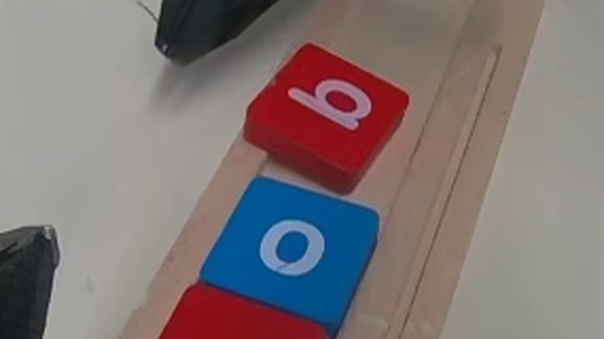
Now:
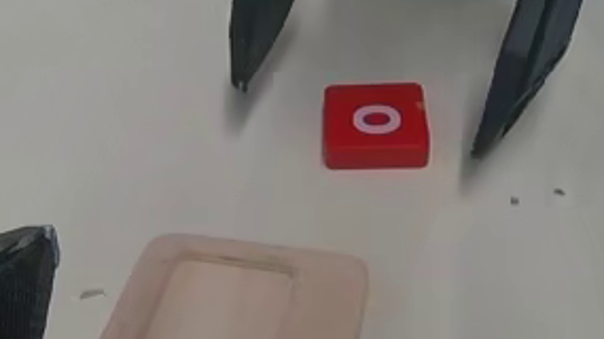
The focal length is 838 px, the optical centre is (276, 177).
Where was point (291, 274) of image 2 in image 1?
[491, 48]
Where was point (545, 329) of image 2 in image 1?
out of view
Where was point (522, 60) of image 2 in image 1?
moved
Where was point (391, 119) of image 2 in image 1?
moved
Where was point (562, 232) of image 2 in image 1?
out of view
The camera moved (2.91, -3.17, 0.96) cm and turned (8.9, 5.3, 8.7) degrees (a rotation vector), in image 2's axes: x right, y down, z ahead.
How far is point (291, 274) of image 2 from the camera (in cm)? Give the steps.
In image 1: (491, 48)
Lens distortion: small
Without the rotation = (491, 48) rotated by (-8.9, -5.3, -8.7) degrees = (396, 156)
Parallax in y = 156 - 274 = -118 px
Pixels from centre = 156 - 177 = -21 px
Depth = (focal length * move down - pixels from centre * move ahead) / parallax = (838 * (-3.17) - (-21) * 0.96) / (-118) = (-2656.46 - (-20.16)) / (-118) = -2636.3 / (-118) = 22.3 cm
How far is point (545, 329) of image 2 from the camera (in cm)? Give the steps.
In image 1: out of view, so can't triangulate
Depth by eye ≈ 20.6 cm
